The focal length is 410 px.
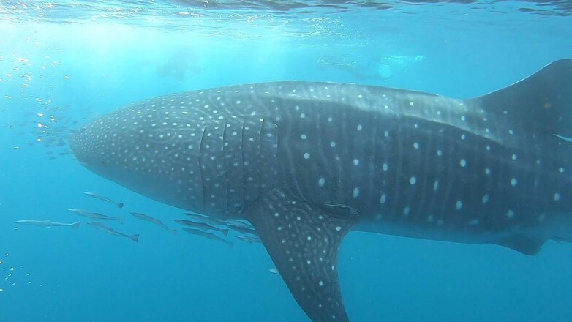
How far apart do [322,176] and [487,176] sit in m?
1.73

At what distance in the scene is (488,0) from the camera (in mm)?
12895

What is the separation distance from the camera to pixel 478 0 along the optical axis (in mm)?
12981

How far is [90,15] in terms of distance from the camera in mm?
18616

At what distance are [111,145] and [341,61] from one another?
39248mm

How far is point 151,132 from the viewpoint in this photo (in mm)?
4514

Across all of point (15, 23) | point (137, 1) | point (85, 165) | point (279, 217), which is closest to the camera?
point (279, 217)

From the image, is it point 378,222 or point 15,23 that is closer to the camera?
point 378,222

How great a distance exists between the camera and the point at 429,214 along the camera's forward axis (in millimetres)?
4300

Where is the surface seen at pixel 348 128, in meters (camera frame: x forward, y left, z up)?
(4.21, -0.65, 0.34)

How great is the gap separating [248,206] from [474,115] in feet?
8.62

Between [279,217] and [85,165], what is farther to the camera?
[85,165]

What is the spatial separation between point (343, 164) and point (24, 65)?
94797 mm

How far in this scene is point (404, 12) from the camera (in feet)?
52.3

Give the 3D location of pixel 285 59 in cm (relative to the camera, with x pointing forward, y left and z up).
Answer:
(5704, 4, 1416)

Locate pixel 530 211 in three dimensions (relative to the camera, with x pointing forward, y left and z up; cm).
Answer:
(434, -265, -55)

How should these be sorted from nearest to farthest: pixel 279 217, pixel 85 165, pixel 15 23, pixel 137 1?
pixel 279 217
pixel 85 165
pixel 137 1
pixel 15 23

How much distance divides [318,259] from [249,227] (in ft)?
7.07

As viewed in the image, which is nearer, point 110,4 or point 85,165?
point 85,165

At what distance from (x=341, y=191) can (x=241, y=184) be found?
1026 millimetres

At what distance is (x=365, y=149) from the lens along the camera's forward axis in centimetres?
415

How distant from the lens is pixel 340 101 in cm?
440

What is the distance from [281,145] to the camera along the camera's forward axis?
13.7ft
